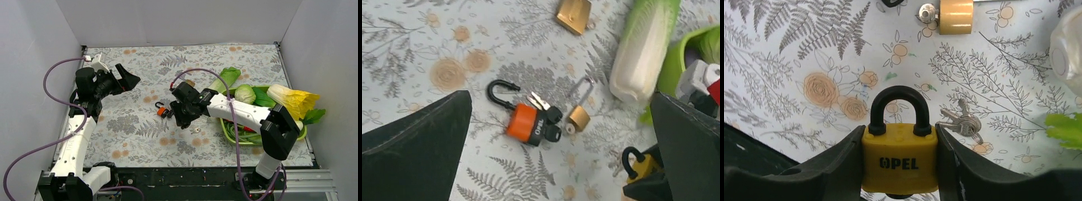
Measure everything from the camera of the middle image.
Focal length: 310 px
Relative to the gripper, how far over to the left or right is the small brass padlock at (x=579, y=118)?
[1] left 2.2 centimeters
[2] right 2.2 centimeters
Answer: 2
Which of these is nearer to the robot's fingertips: the orange padlock at (x=524, y=124) or the napa cabbage at (x=645, y=39)?
[1] the orange padlock
[2] the napa cabbage
Answer: 1
Estimate how much forward motion is left before the fingertips draw level with the small brass padlock at (x=579, y=118).
[1] 13.8 centimeters
[2] 21.8 centimeters
Answer: 1
